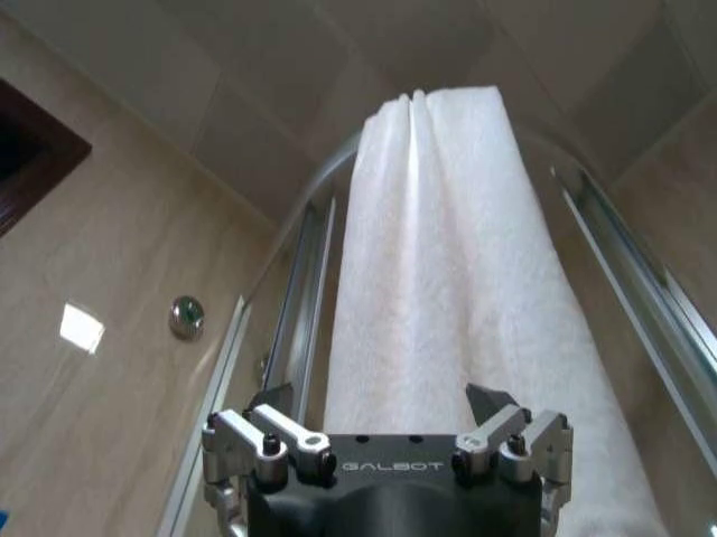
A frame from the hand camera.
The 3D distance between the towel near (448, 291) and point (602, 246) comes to 0.465 m.
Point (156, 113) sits 1.177 m from the camera.
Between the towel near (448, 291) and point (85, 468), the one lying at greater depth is point (85, 468).
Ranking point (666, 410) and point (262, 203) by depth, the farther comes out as point (262, 203).
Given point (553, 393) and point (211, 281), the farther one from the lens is point (211, 281).
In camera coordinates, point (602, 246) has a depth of 0.670 m.
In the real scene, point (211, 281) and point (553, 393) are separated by 0.998 m, point to point.
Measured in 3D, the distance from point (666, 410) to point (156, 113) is 1.575 m.
